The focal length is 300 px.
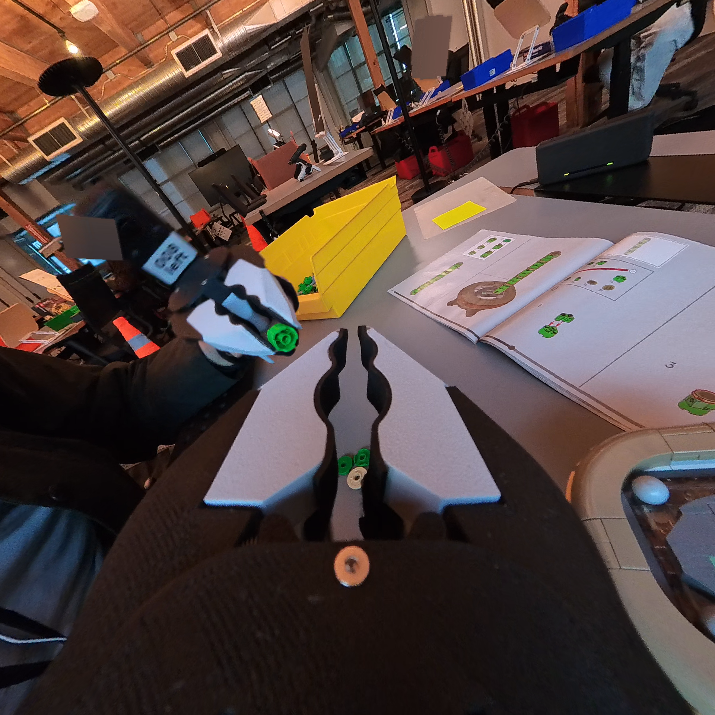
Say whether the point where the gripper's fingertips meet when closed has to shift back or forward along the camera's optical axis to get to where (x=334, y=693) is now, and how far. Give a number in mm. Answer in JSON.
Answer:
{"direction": "back", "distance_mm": 115}

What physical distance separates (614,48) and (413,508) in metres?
2.636

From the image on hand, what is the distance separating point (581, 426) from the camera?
0.192m

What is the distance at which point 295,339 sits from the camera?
187mm

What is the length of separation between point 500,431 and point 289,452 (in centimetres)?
5.6

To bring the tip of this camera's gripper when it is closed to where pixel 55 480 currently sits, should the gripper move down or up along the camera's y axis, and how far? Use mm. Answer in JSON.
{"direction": "down", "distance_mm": 108}

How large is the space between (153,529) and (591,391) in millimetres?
245

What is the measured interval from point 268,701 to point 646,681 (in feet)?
0.169

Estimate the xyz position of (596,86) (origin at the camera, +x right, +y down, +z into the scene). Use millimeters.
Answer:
(2028, -2293, 2543)

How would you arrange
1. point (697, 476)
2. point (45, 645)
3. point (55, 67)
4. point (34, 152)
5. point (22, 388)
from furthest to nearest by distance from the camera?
point (34, 152), point (55, 67), point (22, 388), point (45, 645), point (697, 476)

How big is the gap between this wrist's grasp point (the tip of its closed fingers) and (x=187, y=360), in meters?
0.302

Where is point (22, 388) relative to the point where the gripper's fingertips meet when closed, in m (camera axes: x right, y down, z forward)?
(-0.342, 0.045, 0.154)

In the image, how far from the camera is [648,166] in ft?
1.263

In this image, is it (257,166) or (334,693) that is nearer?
(334,693)

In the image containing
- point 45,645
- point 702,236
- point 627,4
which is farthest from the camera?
point 627,4

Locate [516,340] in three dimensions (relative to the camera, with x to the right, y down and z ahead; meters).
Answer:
(0.132, -0.014, 0.249)

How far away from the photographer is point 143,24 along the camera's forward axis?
14.519 feet

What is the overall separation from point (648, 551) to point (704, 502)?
0.083 ft

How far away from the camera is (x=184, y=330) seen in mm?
230

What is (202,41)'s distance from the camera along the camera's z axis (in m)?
4.546

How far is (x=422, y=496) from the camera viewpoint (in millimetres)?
65

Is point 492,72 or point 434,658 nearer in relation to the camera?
point 434,658

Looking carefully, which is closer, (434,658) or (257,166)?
(434,658)

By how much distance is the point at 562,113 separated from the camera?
3324mm

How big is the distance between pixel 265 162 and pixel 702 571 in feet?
10.116

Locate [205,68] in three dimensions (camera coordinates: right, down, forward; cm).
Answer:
(-245.8, -467.3, 484.7)

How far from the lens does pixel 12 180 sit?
4.866 metres
